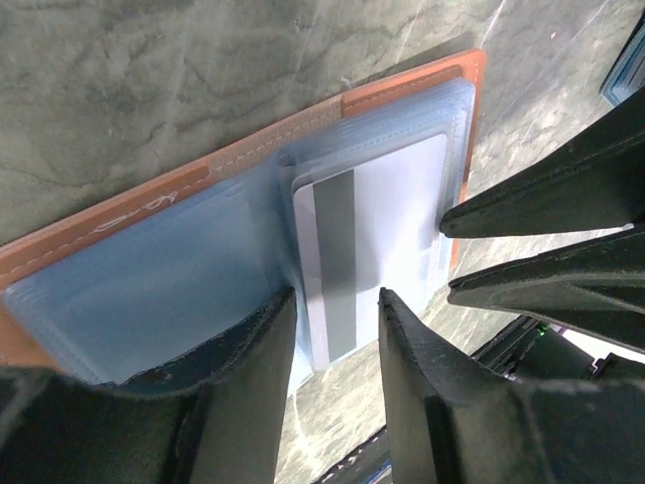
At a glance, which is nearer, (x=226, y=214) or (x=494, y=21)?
(x=226, y=214)

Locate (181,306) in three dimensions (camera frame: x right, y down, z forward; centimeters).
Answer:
(-3.6, 1.7, 11.5)

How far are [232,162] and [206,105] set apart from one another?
0.016 meters

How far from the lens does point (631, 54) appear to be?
0.233m

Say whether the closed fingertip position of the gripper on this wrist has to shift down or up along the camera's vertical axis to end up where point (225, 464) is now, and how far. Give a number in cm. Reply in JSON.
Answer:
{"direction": "down", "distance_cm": 1.8}

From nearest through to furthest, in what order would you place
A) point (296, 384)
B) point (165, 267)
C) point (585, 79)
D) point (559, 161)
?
point (165, 267)
point (559, 161)
point (296, 384)
point (585, 79)

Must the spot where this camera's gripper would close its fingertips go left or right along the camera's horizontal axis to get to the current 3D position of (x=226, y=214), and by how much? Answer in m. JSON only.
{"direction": "left", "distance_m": 0.029}

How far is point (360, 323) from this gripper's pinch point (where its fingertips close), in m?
0.024

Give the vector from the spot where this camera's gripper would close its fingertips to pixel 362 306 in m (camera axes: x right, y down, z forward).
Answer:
(0.010, 0.005, 0.012)

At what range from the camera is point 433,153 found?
136 mm

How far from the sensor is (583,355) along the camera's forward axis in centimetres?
39.4

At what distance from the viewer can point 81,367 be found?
0.341 feet

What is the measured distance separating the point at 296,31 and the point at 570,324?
126 mm

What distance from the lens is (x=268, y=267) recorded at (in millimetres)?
131

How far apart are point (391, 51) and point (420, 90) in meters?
0.017

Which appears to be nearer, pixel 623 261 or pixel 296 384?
pixel 623 261

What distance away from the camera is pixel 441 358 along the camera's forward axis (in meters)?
0.084

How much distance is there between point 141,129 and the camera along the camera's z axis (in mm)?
94

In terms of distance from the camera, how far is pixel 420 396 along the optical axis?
0.063m

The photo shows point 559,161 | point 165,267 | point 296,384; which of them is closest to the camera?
point 165,267

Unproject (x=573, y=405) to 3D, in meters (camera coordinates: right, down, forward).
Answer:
(0.019, 0.012, 0.031)

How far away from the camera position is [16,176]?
0.085 metres

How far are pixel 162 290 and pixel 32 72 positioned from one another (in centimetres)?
5.3

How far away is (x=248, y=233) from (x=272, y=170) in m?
0.018

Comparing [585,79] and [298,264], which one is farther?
[585,79]

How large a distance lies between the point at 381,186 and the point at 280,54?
1.85 inches

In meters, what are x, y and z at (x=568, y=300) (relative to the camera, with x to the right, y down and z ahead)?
(0.081, 0.019, 0.137)
